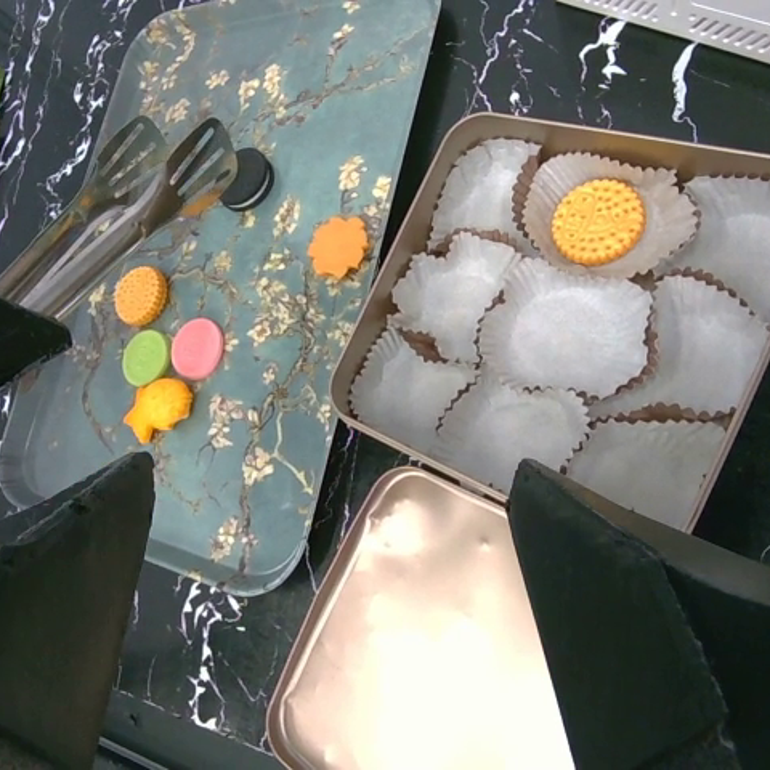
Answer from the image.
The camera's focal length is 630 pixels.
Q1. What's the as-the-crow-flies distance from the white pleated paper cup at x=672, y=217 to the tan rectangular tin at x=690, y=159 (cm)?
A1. Somewhere around 2.9cm.

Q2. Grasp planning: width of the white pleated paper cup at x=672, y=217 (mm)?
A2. 58mm, roughly.

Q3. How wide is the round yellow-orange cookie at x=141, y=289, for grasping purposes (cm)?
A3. About 4.8cm across.

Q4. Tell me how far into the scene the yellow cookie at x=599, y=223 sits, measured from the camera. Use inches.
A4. It's 13.2in away.

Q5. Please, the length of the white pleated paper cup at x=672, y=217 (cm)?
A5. Probably 8.6cm.

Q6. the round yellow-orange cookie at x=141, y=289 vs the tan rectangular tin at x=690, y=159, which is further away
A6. It's the round yellow-orange cookie.

